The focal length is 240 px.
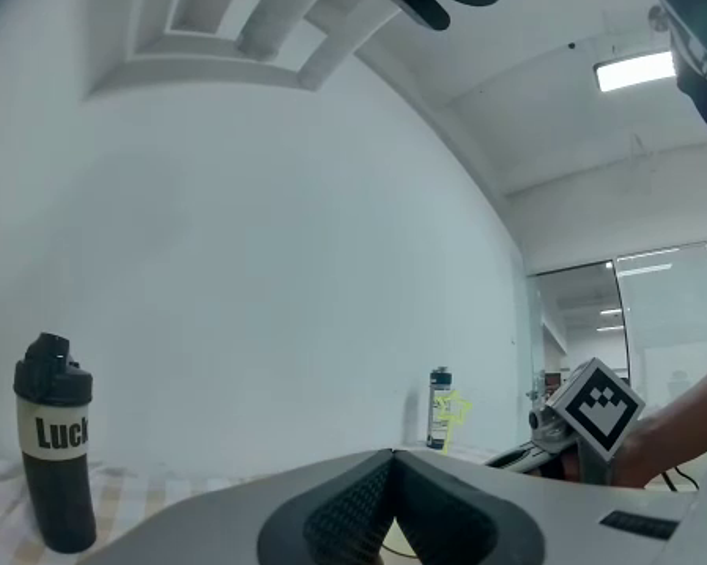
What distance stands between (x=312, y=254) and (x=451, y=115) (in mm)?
2282

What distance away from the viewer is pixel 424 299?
859mm

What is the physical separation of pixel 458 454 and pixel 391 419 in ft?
0.806

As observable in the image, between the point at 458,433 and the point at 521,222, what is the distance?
2.621 meters

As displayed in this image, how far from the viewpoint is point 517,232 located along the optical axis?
2.419m

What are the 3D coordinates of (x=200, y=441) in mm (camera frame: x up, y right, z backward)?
(-275, -297, -353)

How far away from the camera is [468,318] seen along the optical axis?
1059 millimetres

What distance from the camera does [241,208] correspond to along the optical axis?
0.533 m

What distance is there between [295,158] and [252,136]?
0.127 m

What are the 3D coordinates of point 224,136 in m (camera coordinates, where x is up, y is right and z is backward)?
(0.366, -0.324, -0.542)

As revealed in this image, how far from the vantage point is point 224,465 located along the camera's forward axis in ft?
1.174

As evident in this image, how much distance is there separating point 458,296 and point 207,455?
3.518 feet

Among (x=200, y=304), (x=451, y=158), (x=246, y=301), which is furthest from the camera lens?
(x=451, y=158)

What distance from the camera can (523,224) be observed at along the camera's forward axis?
2382mm

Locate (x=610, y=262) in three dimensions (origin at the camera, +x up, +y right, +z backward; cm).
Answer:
(34.8, 255.9, -161.0)

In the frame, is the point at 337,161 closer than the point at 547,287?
Yes

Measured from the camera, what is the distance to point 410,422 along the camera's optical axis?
0.663 m

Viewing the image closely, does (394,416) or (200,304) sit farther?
(394,416)

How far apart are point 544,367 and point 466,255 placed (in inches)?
66.32

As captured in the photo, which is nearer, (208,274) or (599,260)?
(208,274)

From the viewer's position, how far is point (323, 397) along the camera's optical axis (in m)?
0.525

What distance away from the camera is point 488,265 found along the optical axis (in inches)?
55.14

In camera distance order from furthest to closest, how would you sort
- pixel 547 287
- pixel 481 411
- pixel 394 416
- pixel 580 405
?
1. pixel 547 287
2. pixel 481 411
3. pixel 394 416
4. pixel 580 405
